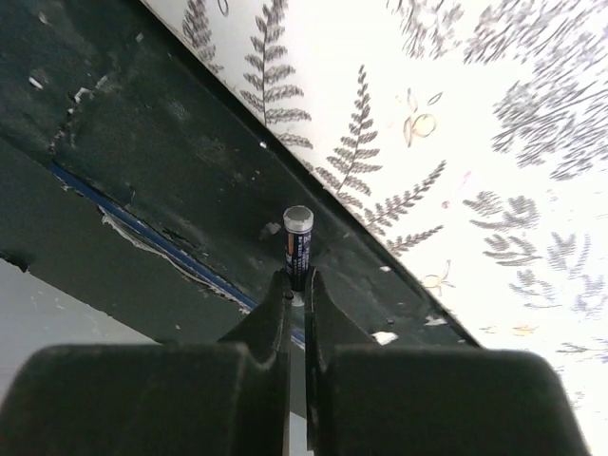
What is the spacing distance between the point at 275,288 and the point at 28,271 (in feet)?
0.381

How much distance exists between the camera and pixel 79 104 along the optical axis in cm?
11.6

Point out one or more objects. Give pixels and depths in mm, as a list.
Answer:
- thin dark battery (296, 245): 129 mm

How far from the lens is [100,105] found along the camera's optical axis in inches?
4.55

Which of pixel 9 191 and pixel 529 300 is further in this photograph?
pixel 529 300

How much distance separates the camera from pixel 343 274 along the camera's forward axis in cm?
16.4

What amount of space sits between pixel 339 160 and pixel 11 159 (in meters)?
0.111

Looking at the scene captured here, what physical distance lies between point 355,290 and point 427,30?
108mm

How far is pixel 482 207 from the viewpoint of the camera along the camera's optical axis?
137 mm

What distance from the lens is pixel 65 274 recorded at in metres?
0.160

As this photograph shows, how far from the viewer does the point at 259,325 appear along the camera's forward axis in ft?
0.297

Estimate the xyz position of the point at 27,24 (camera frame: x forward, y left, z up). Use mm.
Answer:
(101, 76, 57)

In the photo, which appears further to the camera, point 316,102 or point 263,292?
point 263,292

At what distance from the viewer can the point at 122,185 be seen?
0.441ft

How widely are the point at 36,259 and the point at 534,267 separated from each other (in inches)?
8.26

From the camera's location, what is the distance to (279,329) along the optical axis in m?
0.089

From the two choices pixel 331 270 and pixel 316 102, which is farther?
pixel 331 270

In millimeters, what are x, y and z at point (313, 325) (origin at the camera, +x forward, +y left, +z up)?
(93, -2, -23)
